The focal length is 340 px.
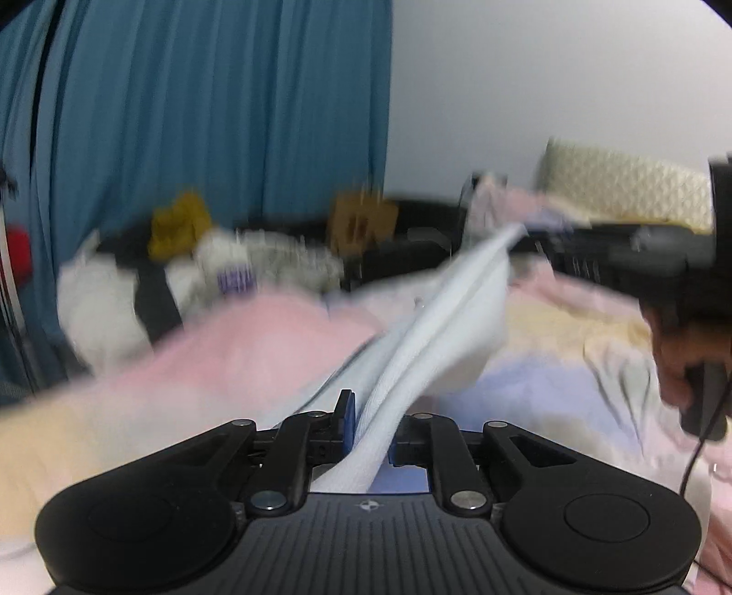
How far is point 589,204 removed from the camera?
108.8 cm

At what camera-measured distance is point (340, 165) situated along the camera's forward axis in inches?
64.59

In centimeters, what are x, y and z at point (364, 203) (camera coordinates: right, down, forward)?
(-2.6, -52.2, 149.4)

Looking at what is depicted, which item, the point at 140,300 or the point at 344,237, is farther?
the point at 344,237

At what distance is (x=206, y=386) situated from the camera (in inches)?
12.94

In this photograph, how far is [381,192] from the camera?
1872mm

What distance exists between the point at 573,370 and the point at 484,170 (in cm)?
130.1

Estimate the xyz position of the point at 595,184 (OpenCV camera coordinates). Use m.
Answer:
(0.883, -0.528, 1.057)

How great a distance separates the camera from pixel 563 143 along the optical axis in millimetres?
1129

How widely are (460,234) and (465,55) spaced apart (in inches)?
39.78

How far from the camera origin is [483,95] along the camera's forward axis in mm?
1323

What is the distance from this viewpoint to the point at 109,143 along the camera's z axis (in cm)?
86.1

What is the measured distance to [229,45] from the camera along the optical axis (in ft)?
3.352

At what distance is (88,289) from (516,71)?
1868 millimetres

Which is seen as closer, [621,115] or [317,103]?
[621,115]

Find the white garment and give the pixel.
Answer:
[439, 330]

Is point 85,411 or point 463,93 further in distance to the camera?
point 463,93

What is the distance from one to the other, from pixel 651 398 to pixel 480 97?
5.031 ft
